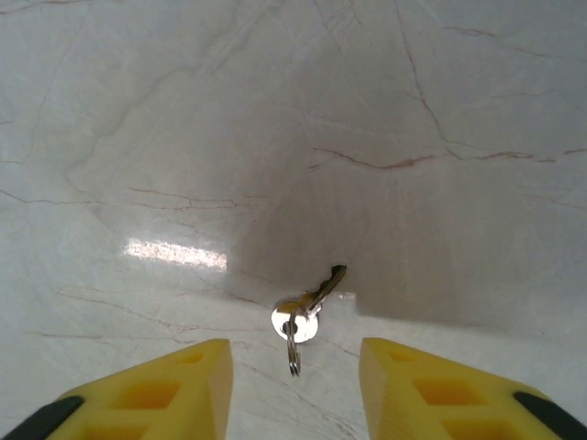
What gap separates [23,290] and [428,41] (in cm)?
14.3

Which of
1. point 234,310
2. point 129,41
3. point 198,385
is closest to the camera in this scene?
point 198,385

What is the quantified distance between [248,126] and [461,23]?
54mm

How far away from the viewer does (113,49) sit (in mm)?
91

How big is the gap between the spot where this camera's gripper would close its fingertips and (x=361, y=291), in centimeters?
2.7

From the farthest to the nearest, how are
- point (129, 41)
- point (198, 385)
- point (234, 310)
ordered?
point (234, 310), point (129, 41), point (198, 385)

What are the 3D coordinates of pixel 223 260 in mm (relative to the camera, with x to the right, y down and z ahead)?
(-19, 12, 106)

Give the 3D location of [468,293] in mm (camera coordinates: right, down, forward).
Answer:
(50, 20, 99)

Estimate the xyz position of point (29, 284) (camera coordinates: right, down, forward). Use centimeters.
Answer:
(-8.7, 2.1, 12.0)

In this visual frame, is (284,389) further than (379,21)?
Yes

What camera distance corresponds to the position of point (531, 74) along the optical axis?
8.0cm

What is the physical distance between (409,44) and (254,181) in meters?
0.050

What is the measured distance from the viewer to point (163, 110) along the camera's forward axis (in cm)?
9.4

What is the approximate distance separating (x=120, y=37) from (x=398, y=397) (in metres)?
0.102

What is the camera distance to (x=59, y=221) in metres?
0.110

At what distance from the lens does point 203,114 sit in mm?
93

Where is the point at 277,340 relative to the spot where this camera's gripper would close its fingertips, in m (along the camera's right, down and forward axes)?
(-0.005, 0.002, 0.020)

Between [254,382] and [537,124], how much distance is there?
0.110 m

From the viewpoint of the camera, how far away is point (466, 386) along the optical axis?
0.223 ft

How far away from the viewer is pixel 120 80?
0.093 m

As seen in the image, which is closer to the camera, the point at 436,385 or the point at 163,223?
the point at 436,385

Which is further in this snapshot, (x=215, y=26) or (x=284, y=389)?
(x=284, y=389)

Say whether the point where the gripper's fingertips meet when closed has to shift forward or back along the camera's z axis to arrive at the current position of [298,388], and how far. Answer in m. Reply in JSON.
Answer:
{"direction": "forward", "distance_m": 0.026}

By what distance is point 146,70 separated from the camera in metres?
0.091

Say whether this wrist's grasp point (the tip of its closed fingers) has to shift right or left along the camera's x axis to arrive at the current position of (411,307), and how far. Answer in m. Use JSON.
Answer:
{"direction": "right", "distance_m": 0.034}

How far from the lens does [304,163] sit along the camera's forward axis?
3.69 inches

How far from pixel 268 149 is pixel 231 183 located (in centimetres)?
1.4
